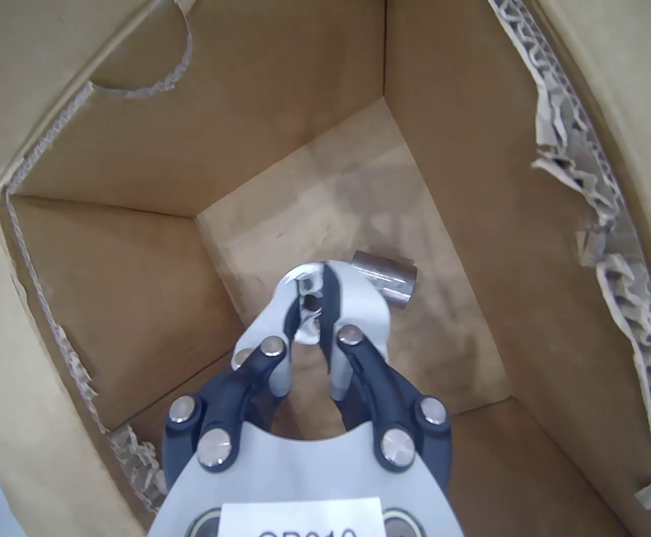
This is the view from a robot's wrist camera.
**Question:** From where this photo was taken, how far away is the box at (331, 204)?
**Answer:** 224 millimetres

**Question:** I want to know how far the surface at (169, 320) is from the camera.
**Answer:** 189 millimetres

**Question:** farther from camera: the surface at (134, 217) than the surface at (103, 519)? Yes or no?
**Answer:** Yes

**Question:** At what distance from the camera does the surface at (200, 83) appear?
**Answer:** 122 millimetres

